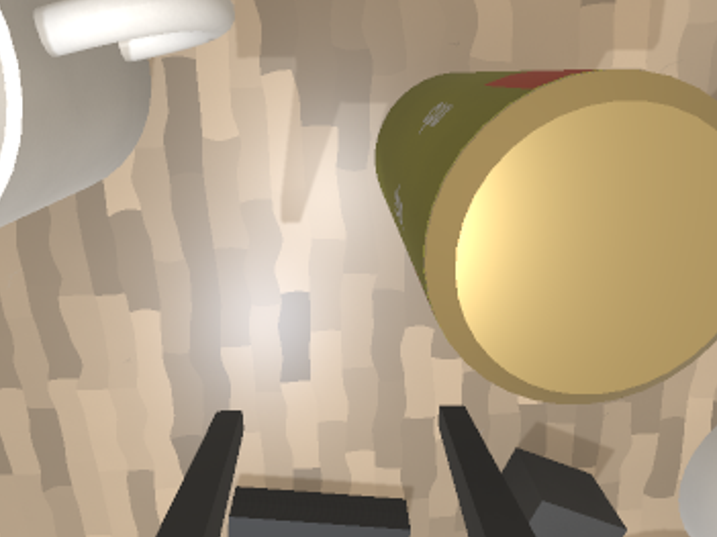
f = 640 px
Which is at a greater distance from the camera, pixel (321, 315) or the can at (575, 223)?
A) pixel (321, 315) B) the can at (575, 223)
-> A
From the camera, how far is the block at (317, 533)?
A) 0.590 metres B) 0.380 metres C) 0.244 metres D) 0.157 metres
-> C
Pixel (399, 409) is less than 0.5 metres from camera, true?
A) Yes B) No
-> A
